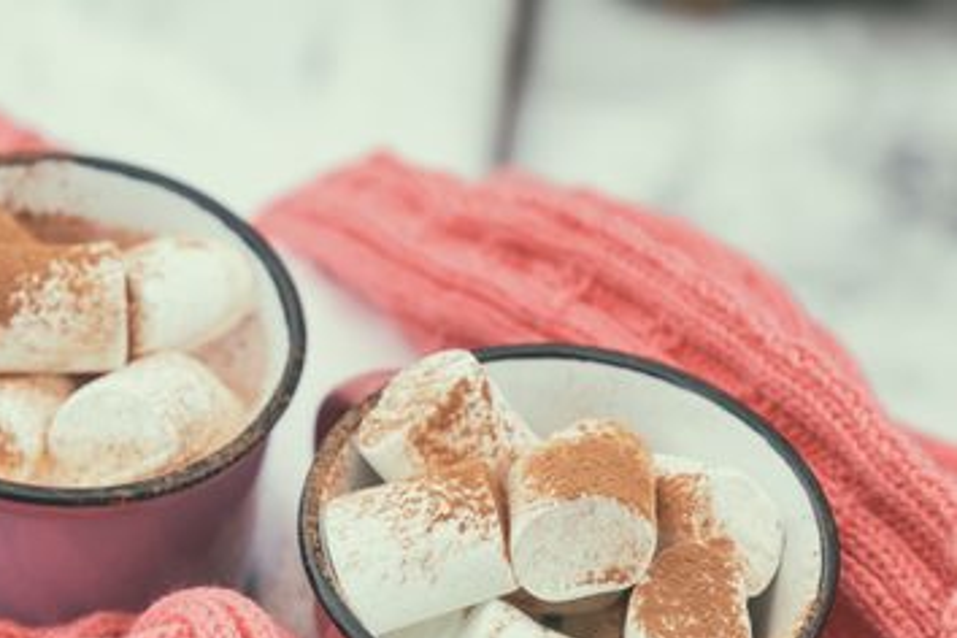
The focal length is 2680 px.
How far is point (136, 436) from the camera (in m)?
0.46
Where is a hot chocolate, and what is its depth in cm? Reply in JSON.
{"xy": [66, 336], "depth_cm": 46.6}
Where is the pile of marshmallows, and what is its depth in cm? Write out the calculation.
Location: (544, 552)
Edge pixels: (333, 498), (750, 628)
Apparent span = sqrt((750 - 333)^2 + (628 - 498)^2) = 437 px
True span ≈ 7.0 cm
Depth = focal length * true span / apparent span = 2680 * 7.0 / 437 = 42.9 cm
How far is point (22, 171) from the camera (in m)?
0.50
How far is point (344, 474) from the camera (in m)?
0.45
